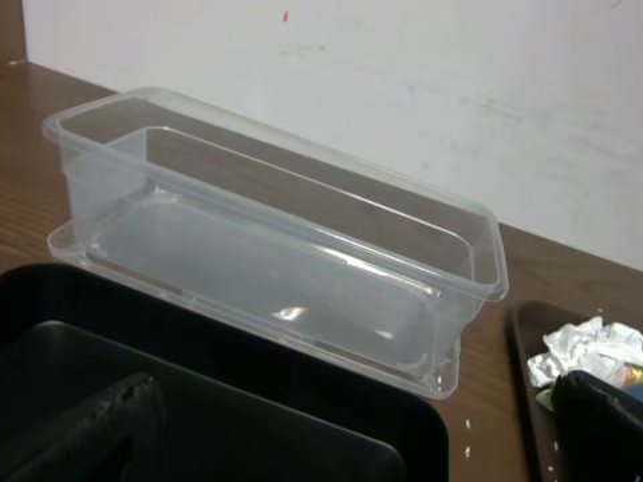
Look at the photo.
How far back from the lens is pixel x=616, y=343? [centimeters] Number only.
36.8
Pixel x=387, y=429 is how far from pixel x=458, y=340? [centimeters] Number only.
13.3
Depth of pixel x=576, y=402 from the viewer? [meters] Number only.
0.080
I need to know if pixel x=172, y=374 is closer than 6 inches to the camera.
No.
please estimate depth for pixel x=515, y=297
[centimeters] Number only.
45.4
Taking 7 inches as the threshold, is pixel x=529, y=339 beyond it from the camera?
Yes.
